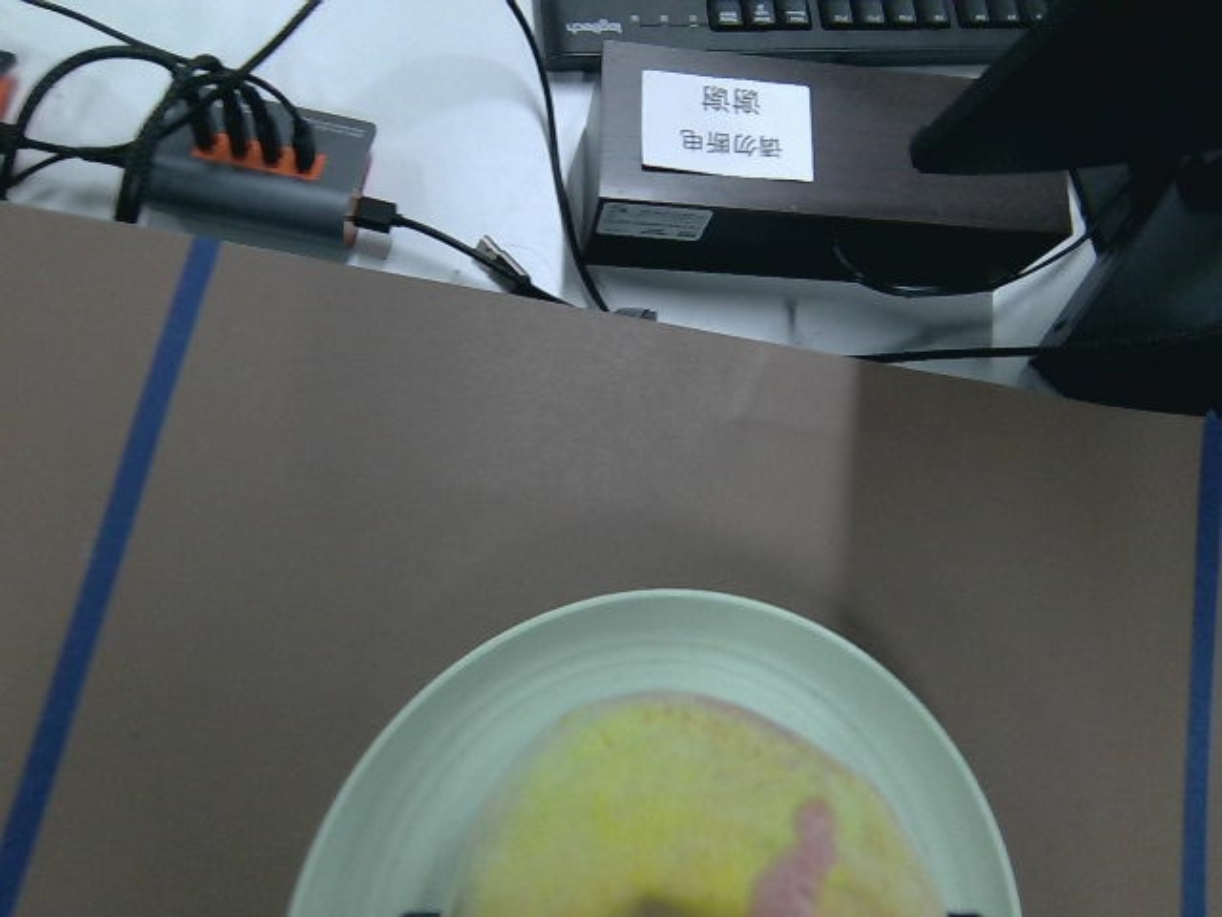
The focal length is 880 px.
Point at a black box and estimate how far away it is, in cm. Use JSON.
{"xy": [884, 220], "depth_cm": 40.4}
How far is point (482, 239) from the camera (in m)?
0.431
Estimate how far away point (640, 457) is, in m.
0.330
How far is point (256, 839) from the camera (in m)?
0.283
